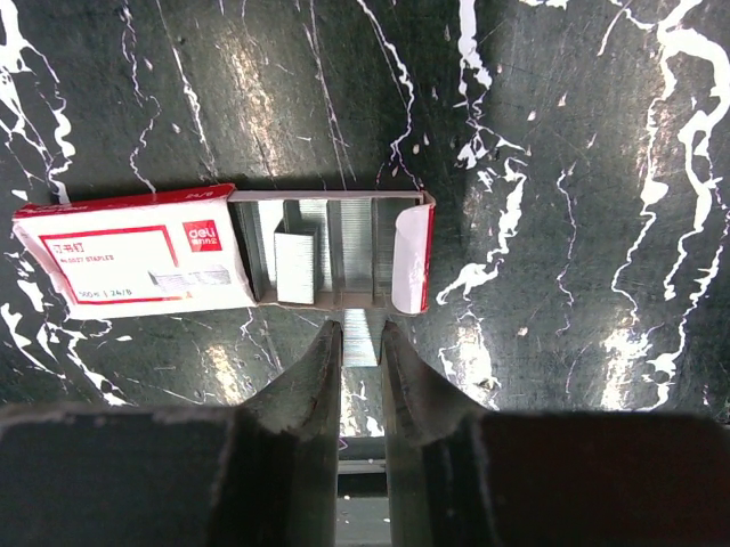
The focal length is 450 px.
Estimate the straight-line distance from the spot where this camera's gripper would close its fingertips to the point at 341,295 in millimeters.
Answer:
16

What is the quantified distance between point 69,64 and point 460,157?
0.364 feet

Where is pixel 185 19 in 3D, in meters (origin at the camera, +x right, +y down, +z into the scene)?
(-0.047, -0.066, 0.113)

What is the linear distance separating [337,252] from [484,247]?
0.047 metres

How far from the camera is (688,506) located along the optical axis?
0.098 ft

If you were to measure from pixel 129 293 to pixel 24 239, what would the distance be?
0.109 feet

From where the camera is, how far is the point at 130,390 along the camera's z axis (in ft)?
0.629

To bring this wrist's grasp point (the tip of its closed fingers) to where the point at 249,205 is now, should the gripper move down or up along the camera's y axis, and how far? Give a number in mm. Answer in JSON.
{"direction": "up", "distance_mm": 41}

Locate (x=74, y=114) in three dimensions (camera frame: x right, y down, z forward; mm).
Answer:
(-86, -48, 128)

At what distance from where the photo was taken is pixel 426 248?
0.430ft

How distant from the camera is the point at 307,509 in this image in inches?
2.39

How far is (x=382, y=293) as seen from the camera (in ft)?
0.497

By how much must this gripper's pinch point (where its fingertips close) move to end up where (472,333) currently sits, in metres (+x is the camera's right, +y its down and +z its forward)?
(0.039, 0.000, 0.011)

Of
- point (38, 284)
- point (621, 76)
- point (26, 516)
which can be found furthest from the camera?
point (38, 284)

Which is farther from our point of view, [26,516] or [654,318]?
[654,318]

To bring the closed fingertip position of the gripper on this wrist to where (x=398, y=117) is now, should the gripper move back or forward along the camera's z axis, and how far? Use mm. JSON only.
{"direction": "back", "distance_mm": 27}

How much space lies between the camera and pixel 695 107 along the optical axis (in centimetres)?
11.5

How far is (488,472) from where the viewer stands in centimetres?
3.9

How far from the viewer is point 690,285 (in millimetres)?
143

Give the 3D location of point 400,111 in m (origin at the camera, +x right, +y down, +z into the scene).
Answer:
(0.009, -0.045, 0.121)

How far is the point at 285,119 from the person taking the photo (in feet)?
0.409

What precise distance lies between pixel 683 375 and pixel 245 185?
169 mm

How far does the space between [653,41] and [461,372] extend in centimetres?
11.8

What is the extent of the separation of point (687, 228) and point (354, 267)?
4.02 inches

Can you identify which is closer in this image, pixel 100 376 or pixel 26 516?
pixel 26 516

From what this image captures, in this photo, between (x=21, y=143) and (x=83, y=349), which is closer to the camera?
(x=21, y=143)

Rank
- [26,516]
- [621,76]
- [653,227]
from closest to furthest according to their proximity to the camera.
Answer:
[26,516] < [621,76] < [653,227]
